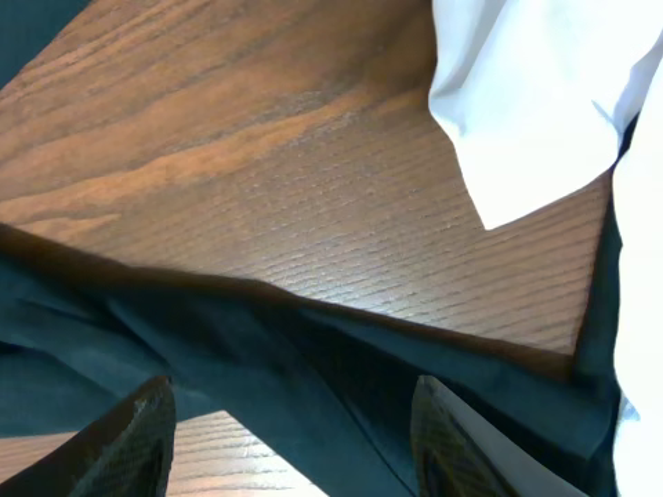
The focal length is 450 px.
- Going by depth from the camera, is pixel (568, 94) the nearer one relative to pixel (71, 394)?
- yes
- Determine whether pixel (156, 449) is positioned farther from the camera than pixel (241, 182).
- no
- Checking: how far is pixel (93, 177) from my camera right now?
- around 0.227 m
